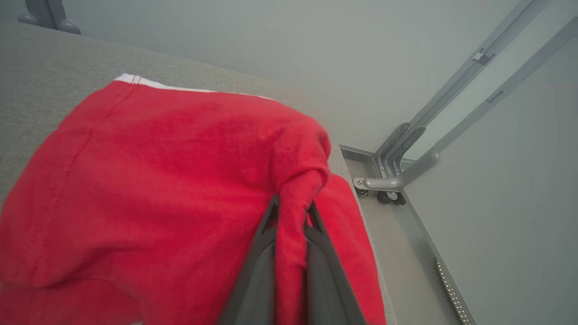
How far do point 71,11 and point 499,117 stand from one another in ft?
3.306

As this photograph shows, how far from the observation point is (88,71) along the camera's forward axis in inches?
10.04

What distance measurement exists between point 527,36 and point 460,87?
0.177 meters

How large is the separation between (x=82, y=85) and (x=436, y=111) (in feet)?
2.788

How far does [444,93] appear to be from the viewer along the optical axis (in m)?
0.670

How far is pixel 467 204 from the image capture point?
56.4 cm

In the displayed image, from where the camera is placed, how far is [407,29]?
1.735ft

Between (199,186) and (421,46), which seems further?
(421,46)

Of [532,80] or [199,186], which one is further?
[532,80]

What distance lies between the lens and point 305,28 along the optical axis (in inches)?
20.43

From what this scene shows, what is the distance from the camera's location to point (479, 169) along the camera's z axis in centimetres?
55.9

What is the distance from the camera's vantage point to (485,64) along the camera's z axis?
23.23 inches

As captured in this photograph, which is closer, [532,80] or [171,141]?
[171,141]

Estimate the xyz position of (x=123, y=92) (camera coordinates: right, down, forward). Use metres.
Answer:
(-0.103, -0.054, 0.136)

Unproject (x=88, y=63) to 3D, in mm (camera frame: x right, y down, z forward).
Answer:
(-247, -143, 265)

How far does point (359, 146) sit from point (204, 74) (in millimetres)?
635

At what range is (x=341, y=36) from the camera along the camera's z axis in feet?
1.763
